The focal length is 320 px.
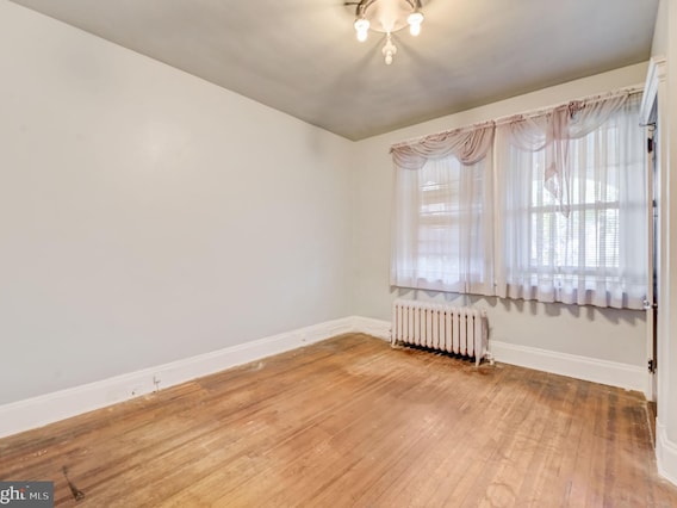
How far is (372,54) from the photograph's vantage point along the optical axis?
2.57 metres

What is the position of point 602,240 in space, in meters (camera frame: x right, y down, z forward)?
(2.30, -0.12, 2.64)

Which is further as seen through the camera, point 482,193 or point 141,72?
point 482,193

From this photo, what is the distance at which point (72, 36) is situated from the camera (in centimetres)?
239

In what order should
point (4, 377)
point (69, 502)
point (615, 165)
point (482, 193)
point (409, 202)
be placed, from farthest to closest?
point (409, 202)
point (482, 193)
point (615, 165)
point (4, 377)
point (69, 502)

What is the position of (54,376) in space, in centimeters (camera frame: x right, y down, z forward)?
(-200, 86, 233)

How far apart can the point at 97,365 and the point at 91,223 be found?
42.5 inches

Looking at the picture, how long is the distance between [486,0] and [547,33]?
2.16 feet

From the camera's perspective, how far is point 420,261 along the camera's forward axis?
12.9 feet

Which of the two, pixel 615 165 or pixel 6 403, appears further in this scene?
pixel 615 165

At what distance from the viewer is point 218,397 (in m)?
2.64

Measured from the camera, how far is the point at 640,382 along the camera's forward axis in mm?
2536

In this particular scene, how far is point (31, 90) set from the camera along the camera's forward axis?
7.38 feet

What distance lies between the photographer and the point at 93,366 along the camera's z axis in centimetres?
249

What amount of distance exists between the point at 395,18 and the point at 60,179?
2584 mm

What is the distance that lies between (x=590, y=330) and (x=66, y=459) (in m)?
3.99

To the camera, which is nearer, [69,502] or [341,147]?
[69,502]

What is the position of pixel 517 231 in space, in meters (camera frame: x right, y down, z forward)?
(1.80, -0.22, 3.09)

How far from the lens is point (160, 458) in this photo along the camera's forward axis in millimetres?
1890

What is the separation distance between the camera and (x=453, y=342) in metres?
3.41

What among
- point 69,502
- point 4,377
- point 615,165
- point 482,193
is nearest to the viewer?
point 69,502

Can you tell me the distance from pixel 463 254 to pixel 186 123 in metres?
3.08

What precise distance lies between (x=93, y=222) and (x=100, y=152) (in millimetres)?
544
